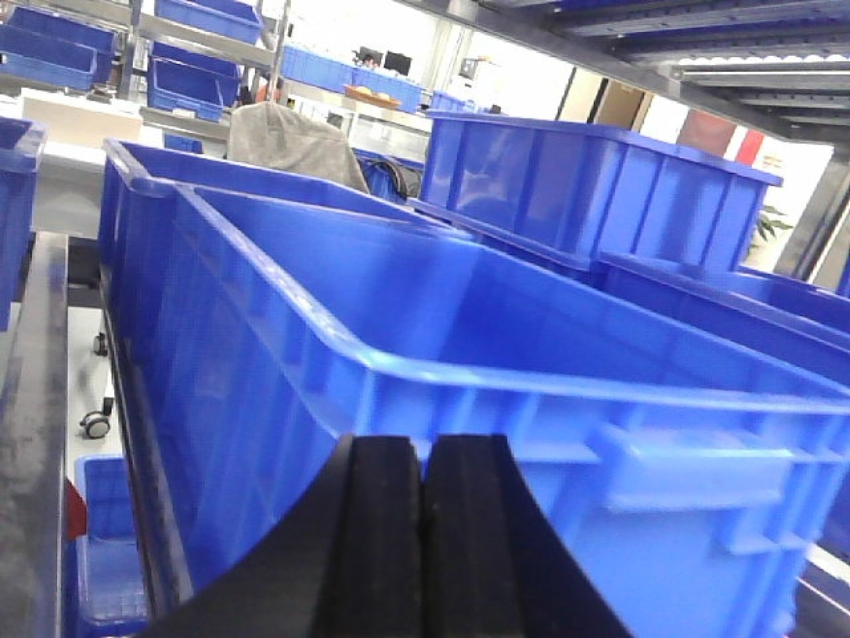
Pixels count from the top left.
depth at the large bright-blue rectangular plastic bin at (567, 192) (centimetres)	83.2
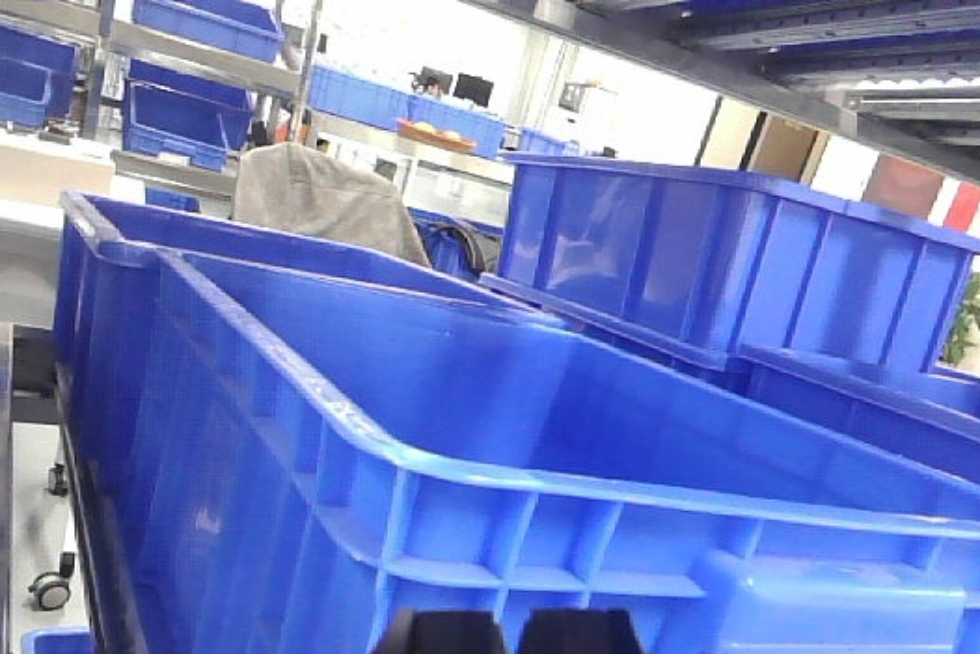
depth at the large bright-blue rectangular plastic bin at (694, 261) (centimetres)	85.2
